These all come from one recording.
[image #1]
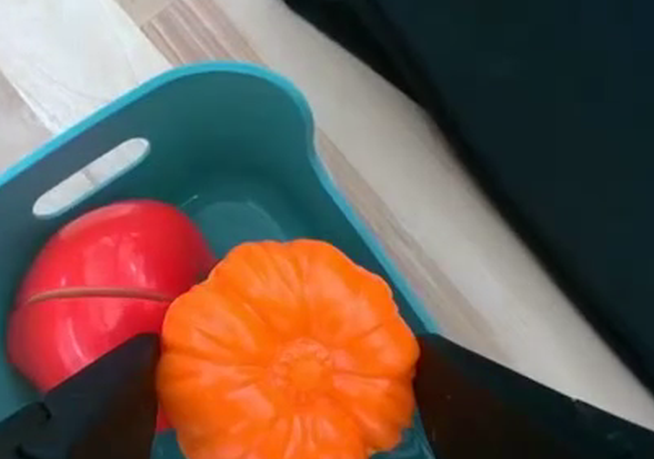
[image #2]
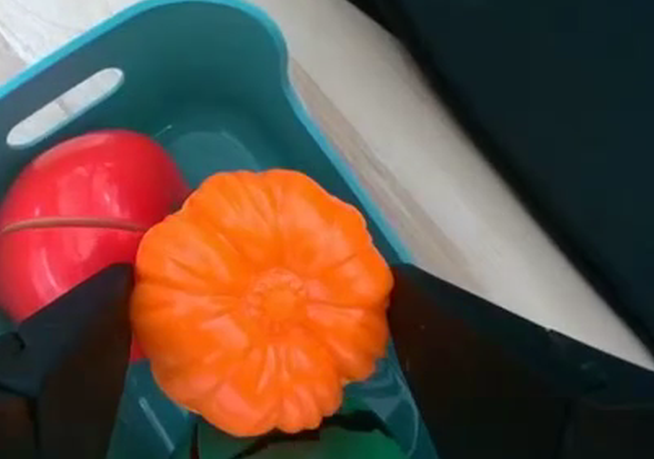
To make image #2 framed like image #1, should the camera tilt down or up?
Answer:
up
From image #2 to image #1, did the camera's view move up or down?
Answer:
up
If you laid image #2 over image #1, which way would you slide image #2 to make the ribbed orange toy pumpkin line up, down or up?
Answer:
down
